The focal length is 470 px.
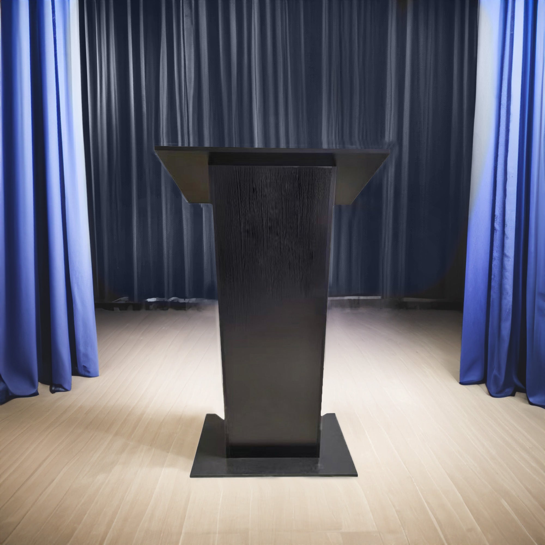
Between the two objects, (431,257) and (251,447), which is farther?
(431,257)

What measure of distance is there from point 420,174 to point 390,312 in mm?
1053

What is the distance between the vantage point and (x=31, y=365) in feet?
6.29

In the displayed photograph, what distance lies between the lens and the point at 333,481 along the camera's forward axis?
1.33 metres

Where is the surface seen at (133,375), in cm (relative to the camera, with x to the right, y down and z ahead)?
(-65, 48, 219)

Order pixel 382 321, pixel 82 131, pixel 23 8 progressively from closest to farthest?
1. pixel 23 8
2. pixel 82 131
3. pixel 382 321

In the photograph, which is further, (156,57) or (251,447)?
(156,57)

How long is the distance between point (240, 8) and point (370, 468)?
3174 mm

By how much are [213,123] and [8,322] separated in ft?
6.94

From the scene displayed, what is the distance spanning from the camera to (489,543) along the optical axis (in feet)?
3.58

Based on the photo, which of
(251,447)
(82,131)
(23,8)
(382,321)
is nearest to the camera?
(251,447)

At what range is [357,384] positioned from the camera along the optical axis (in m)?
2.08

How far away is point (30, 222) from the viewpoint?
73.4 inches

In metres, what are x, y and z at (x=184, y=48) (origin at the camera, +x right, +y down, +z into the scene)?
(-0.63, -1.60, 3.38)

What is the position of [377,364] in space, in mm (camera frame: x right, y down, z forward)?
(521, 456, 2340)

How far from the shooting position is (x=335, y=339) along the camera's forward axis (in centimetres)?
276

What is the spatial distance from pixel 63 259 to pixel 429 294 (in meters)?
2.64

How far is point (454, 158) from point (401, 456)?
103 inches

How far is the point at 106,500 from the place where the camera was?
1246 millimetres

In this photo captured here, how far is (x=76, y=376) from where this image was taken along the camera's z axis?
2.18 m

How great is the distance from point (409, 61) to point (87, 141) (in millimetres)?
2416

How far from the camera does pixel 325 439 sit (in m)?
1.53

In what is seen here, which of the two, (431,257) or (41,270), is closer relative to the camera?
(41,270)
